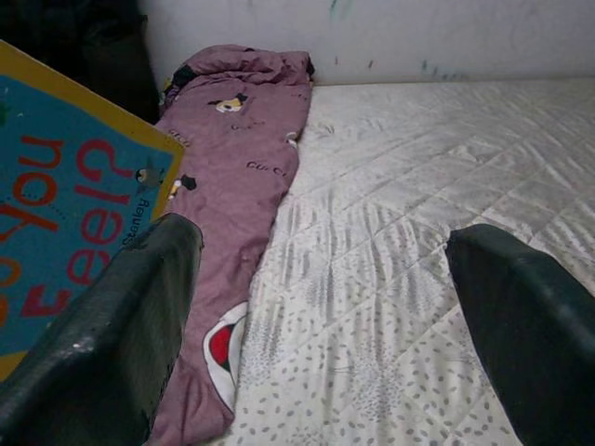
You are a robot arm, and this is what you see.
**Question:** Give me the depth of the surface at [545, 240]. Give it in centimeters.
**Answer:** Depth: 63.9 centimeters.

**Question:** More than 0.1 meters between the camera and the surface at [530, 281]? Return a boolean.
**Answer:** False

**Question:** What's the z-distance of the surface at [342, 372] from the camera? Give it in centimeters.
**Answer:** Close to 47.3 centimeters.

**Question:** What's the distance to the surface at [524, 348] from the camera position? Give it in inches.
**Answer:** The surface at [524, 348] sits about 2.8 inches away.

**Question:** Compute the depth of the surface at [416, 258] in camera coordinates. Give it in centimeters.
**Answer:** 62.7 centimeters from the camera.

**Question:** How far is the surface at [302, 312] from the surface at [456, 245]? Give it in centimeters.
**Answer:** About 47.6 centimeters apart.

